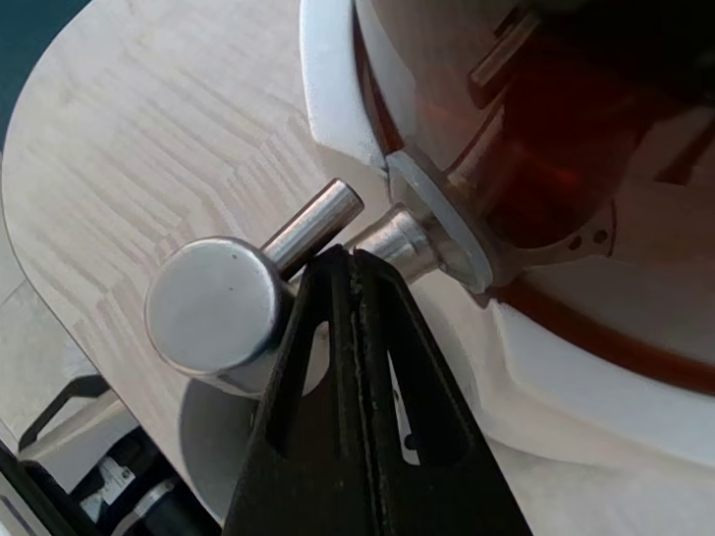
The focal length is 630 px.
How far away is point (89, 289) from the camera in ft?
1.245

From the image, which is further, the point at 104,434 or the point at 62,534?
the point at 104,434

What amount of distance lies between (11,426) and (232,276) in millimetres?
1086

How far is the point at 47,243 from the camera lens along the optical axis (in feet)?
1.301

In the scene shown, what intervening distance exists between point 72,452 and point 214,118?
475 mm

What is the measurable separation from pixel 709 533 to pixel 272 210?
10.78 inches

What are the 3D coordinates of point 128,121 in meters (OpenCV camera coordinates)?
(-0.154, -0.098, 0.413)

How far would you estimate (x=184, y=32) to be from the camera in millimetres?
423

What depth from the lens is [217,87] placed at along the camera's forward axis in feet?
1.339

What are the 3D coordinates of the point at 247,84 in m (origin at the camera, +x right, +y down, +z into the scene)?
(-0.072, -0.117, 0.405)

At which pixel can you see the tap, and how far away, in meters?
(217, 307), 0.111 meters

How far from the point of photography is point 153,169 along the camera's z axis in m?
0.401

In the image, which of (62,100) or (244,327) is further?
(62,100)

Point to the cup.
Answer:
[207, 438]

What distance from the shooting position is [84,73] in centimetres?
42.8

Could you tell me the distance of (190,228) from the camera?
0.385m

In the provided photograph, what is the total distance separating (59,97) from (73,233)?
0.339 ft

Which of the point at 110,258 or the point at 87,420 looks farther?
the point at 87,420

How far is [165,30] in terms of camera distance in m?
0.427
